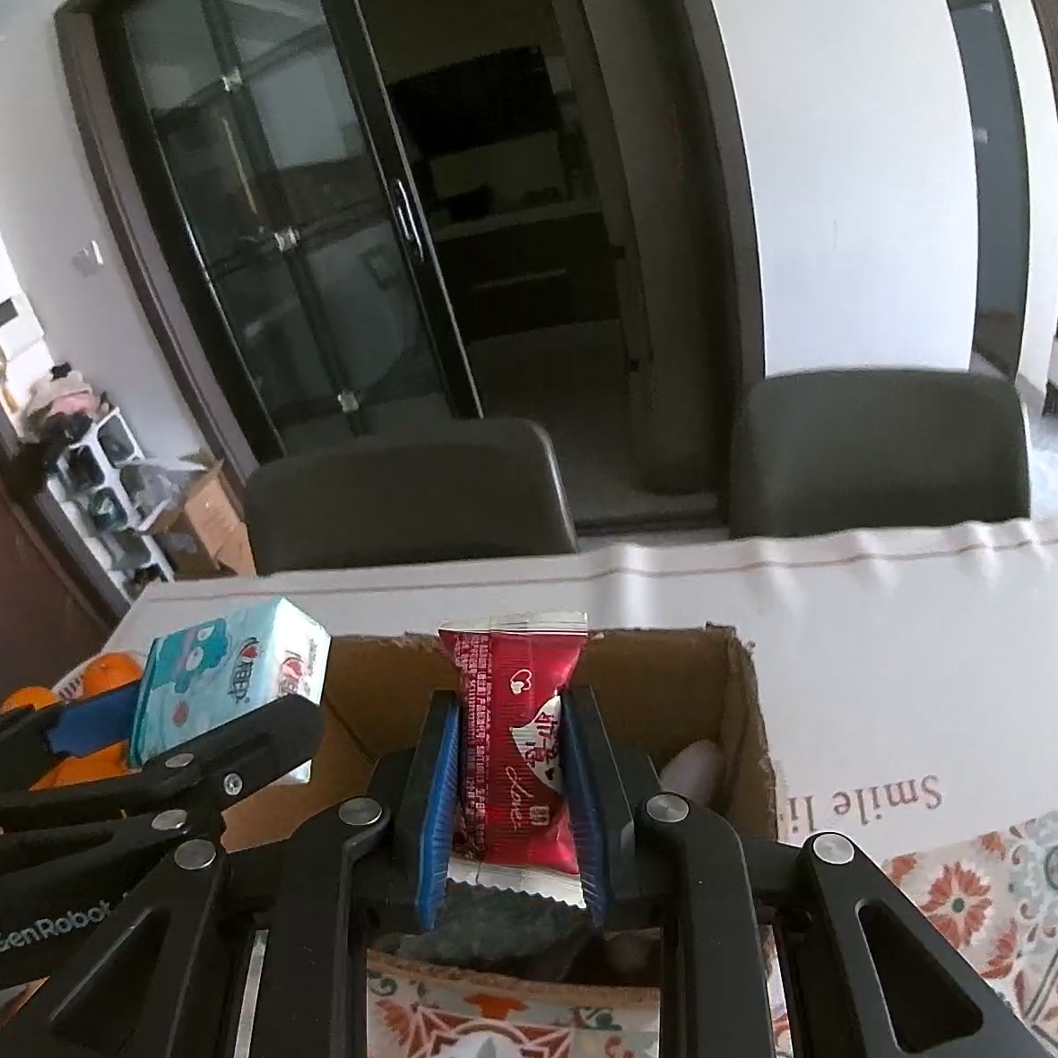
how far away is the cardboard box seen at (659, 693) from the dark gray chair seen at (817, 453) Around 0.354 m.
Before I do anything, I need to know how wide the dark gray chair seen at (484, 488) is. Around 0.131 m.
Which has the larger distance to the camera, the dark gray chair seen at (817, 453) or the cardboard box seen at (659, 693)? The dark gray chair.
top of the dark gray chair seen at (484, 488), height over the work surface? Around 0.109 m.
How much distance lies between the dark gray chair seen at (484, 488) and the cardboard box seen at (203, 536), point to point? Around 1.393 m.
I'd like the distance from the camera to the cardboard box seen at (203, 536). Around 1.551 m.
